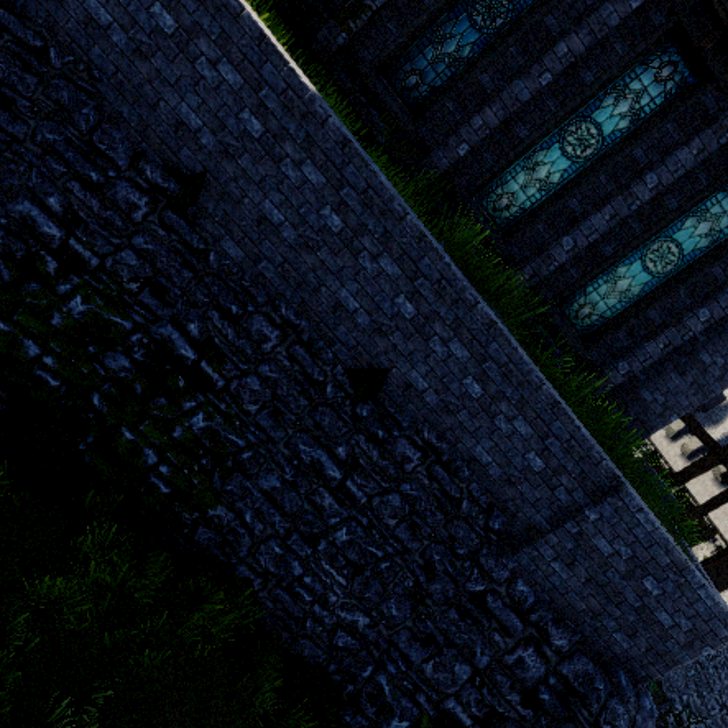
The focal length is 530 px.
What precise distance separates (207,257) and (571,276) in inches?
292

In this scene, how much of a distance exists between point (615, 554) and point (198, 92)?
869 cm

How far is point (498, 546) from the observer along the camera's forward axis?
324 inches

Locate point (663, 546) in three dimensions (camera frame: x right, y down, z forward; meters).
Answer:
(4.54, 2.75, 7.69)

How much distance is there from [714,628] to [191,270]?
379 inches

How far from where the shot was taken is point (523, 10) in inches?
371

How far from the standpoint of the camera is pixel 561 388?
8.39 m

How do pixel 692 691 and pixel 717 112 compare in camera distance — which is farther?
pixel 692 691

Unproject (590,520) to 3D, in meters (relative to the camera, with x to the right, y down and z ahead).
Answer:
(3.42, 2.33, 7.72)

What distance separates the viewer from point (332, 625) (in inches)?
334

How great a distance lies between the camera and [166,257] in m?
7.21

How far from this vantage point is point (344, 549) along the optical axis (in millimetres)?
8140

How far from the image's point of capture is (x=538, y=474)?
769 centimetres

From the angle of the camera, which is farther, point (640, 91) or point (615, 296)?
point (615, 296)

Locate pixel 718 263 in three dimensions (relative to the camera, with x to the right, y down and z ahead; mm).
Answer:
(7309, -2066, 10117)

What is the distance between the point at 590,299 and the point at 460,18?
6237 millimetres

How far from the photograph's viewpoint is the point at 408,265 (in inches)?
271

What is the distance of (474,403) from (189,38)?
5.87m

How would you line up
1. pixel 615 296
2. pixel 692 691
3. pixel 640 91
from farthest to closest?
1. pixel 692 691
2. pixel 615 296
3. pixel 640 91

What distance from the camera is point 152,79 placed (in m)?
6.57

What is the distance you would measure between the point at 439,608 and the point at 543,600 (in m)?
1.67

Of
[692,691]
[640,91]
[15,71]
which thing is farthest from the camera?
[692,691]
